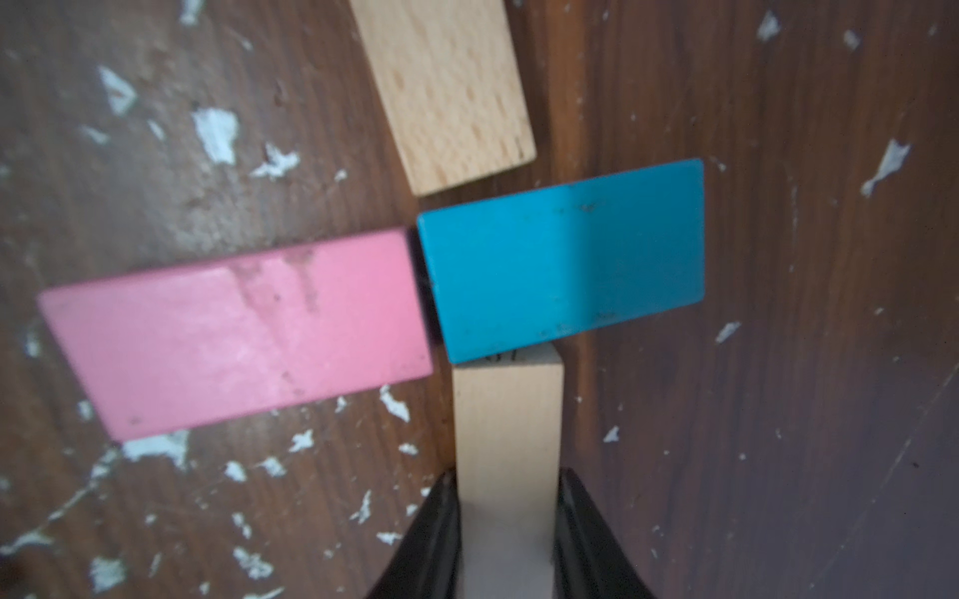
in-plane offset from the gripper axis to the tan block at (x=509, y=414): Right 0.3 cm and up 3.6 cm
